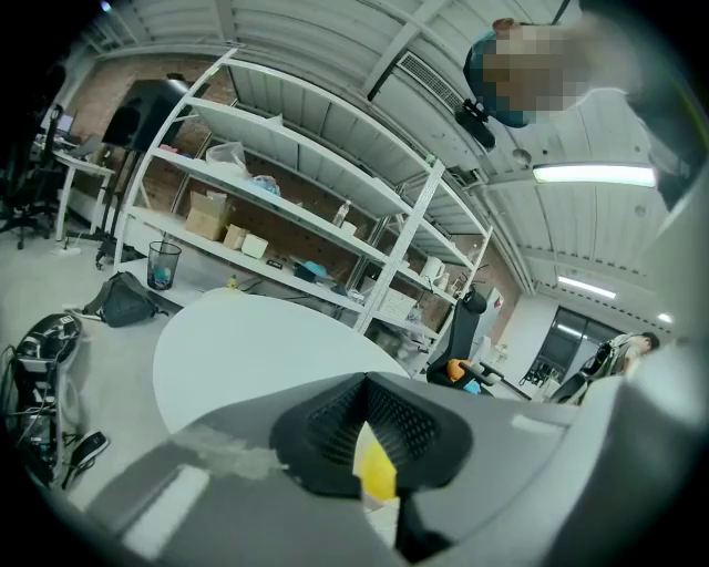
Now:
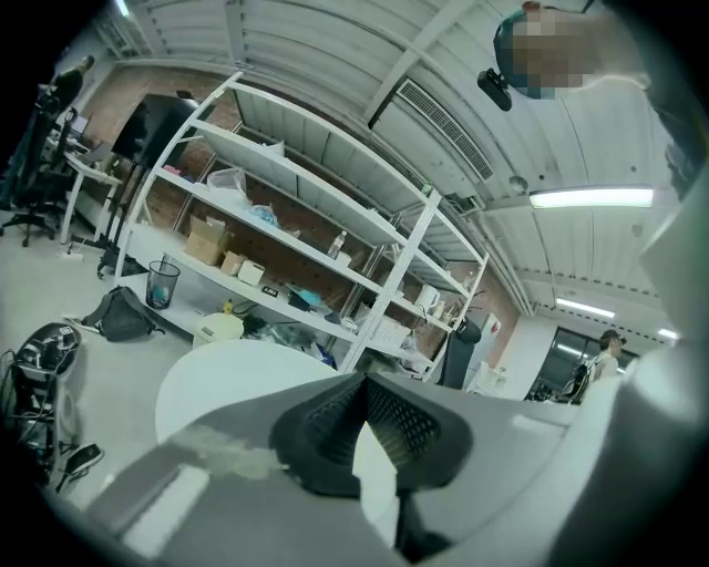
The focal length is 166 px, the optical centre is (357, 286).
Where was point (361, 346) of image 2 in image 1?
[368, 316]
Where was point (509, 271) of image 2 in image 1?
[511, 248]
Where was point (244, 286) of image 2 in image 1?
[248, 259]
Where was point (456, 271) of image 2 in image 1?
[460, 244]
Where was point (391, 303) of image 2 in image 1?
[397, 274]
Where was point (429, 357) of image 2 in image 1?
[434, 329]
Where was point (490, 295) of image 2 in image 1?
[492, 270]
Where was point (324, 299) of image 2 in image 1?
[328, 272]
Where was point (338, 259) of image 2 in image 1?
[343, 228]
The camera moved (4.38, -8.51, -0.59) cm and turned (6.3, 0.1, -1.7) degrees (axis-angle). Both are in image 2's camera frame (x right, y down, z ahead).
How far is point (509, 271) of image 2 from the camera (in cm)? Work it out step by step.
Match in image 1: (511, 248)
Lens distortion: too large to triangulate
Estimated depth: about 231.9 cm
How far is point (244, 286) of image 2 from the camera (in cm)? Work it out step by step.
Match in image 1: (248, 259)
Lens distortion: too large to triangulate
Estimated depth: about 93.4 cm
